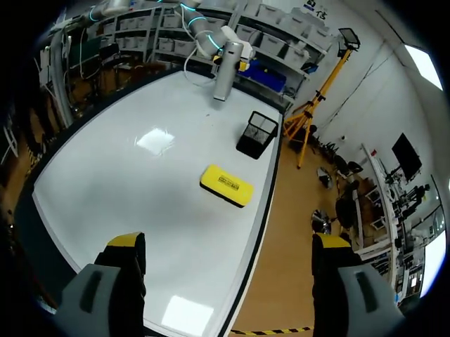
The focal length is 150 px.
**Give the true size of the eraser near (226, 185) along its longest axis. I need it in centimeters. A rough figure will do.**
11 centimeters, roughly.

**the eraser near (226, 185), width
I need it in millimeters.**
Close to 52 millimeters.

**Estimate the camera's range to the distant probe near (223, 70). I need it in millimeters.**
Roughly 338 millimeters.

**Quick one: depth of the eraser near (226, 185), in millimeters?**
About 307 millimeters.

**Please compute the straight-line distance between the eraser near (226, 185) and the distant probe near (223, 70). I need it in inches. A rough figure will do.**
Just about 12 inches.

